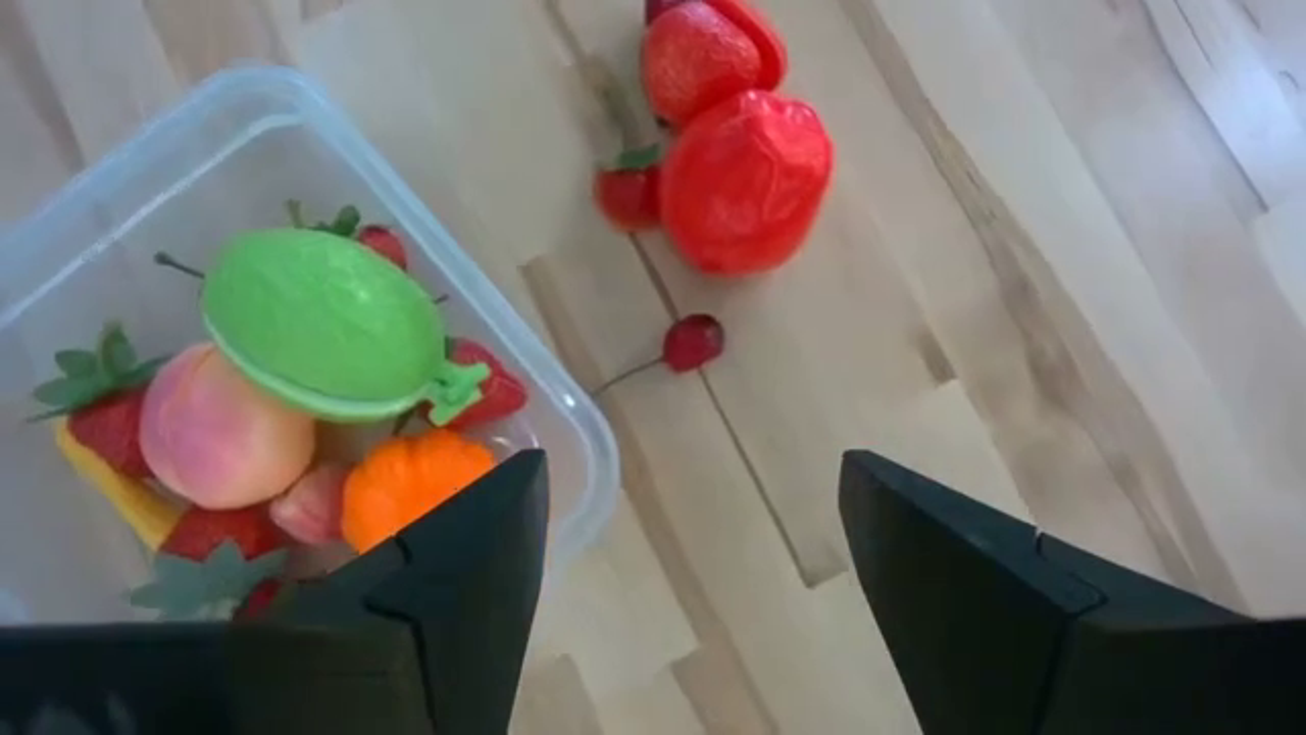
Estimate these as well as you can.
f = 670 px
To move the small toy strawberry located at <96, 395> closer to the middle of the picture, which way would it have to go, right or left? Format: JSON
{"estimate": "right"}
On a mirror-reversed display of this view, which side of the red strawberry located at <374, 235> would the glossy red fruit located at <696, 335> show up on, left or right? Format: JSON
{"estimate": "left"}
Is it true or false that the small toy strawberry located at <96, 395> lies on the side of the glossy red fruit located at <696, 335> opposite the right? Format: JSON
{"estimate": "true"}
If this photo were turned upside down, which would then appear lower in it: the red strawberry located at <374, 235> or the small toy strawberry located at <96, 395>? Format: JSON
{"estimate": "the red strawberry"}
